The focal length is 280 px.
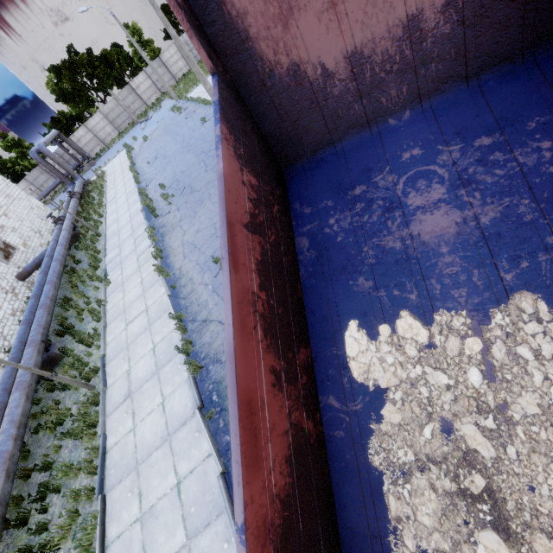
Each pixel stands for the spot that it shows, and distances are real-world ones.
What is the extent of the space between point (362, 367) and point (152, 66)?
1531 inches

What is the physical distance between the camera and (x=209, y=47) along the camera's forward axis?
271 cm

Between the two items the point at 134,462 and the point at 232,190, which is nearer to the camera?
the point at 232,190

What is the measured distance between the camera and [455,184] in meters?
2.69

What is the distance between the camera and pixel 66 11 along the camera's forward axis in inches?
2874

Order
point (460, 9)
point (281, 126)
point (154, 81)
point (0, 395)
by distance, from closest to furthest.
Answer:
point (460, 9), point (281, 126), point (0, 395), point (154, 81)

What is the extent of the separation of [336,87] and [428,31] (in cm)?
90

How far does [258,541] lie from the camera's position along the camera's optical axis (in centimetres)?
158

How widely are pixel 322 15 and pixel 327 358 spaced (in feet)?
10.8

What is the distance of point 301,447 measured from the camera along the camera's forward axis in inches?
89.5

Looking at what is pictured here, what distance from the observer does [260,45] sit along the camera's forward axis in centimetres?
276

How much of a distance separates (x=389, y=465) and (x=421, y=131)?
3.30 meters

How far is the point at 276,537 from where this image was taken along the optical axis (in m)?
1.73

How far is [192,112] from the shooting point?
24.9 meters

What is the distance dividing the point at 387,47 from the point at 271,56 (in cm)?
113

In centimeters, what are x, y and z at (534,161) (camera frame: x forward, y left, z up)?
(242, -226, 101)

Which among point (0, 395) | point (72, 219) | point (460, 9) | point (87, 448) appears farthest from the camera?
point (72, 219)

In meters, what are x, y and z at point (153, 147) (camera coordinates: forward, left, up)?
(25.06, 11.16, 11.71)

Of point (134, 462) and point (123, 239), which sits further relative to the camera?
point (123, 239)

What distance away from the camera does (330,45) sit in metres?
2.71

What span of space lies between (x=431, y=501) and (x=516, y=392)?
1.08 meters

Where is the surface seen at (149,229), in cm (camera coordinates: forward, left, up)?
(1349, 622, 230)
